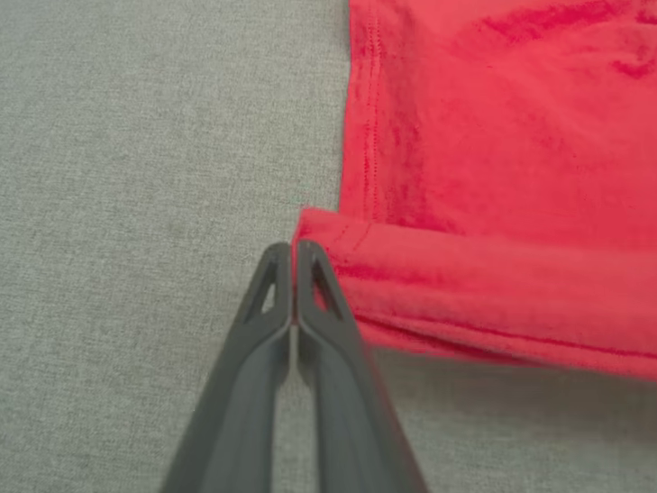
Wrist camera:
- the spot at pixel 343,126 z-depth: 22.9 cm
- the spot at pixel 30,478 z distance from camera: 15.3 cm
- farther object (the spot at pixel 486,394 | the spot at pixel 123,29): the spot at pixel 123,29
